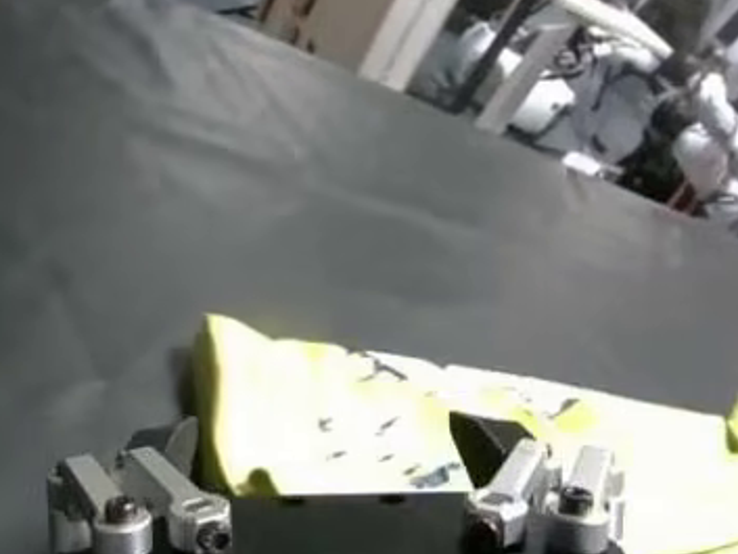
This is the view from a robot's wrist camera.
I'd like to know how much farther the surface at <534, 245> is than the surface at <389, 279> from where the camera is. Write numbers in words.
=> thirteen centimetres
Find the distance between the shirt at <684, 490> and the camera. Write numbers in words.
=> forty-two centimetres
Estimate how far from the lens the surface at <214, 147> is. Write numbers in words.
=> forty-three centimetres
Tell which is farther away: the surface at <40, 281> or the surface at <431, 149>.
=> the surface at <431, 149>
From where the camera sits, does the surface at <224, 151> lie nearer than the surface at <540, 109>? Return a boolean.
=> true
